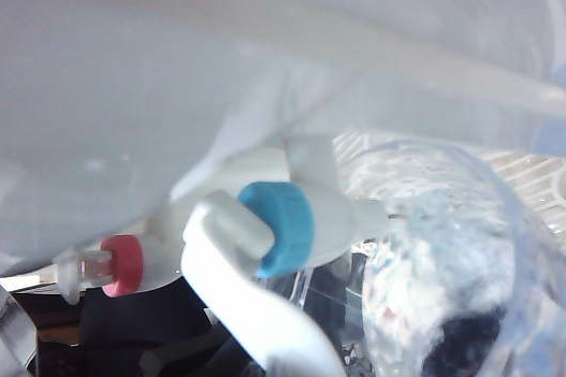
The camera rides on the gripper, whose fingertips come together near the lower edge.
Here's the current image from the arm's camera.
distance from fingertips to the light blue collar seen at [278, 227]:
4 centimeters
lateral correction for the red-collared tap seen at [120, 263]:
left
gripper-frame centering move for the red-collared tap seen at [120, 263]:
7 centimeters to the left / 5 centimeters down
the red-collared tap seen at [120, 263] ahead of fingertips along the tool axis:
9 centimeters
